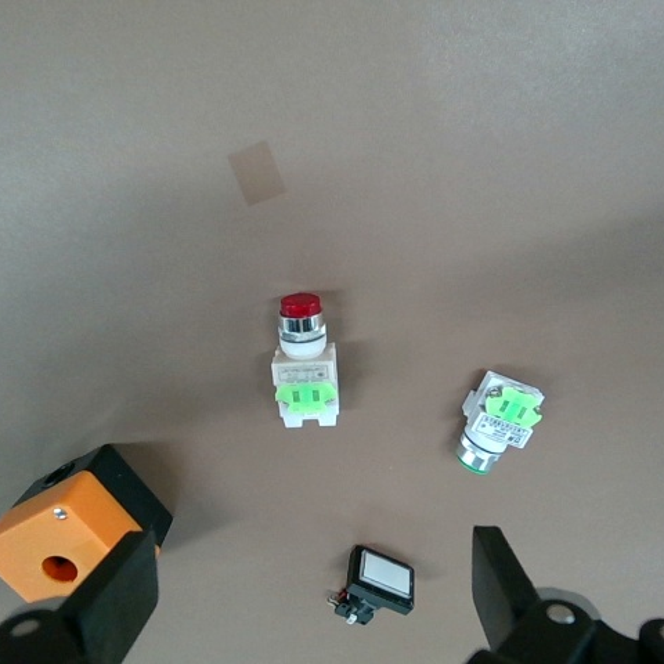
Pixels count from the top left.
The left-right offset of the red button near x=302, y=365 with respect to the end effector is 1.9 centimetres left.
The red button near x=302, y=365 lies ahead of the gripper tips, along the gripper axis, by 15.2 centimetres.
